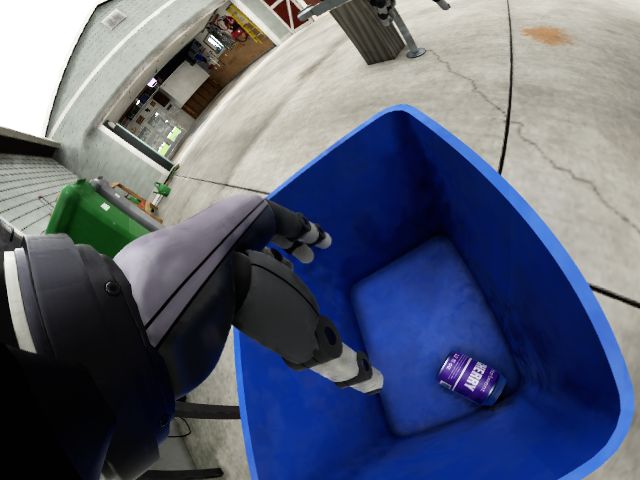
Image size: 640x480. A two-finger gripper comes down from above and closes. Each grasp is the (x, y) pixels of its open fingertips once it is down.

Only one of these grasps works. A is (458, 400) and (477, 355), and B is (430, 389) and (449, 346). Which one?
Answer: A

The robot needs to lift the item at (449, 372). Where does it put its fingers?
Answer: [[458, 400], [483, 357]]

